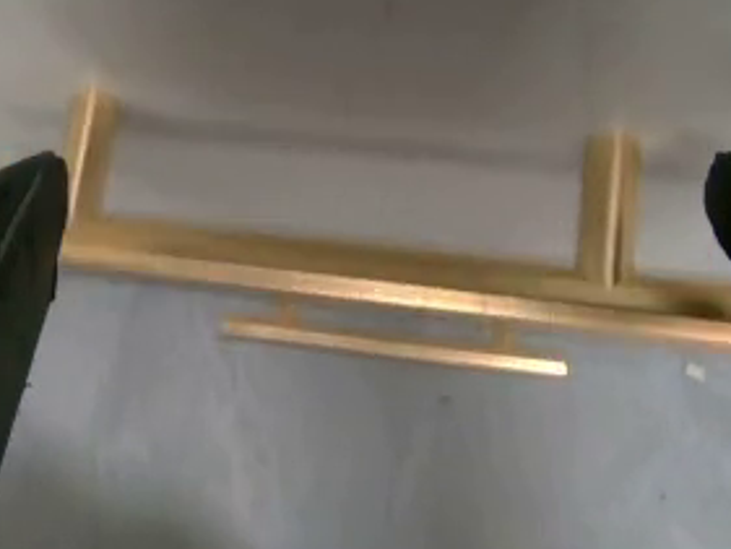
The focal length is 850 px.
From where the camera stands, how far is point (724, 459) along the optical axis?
0.527m

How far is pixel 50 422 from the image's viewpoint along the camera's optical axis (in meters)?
0.570

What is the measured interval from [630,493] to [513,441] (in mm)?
73

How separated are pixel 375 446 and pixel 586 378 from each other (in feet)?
0.449

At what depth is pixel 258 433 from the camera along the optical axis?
0.555 metres

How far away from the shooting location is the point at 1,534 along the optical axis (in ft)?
1.847

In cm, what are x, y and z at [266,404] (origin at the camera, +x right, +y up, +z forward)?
(-6.5, -8.3, 55.8)

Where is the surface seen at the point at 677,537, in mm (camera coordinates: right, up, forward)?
(181, -152, 521)

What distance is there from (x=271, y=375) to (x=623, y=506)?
0.746 ft

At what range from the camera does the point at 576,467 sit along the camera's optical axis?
20.98 inches

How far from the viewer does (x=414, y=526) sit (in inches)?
21.08

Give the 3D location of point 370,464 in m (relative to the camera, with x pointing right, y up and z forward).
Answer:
(0.002, -0.118, 0.545)

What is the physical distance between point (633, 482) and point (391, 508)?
0.477ft

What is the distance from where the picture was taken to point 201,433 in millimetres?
559

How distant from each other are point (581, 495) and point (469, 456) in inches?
2.71

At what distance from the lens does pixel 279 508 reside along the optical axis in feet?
1.790

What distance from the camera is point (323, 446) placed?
54.9cm
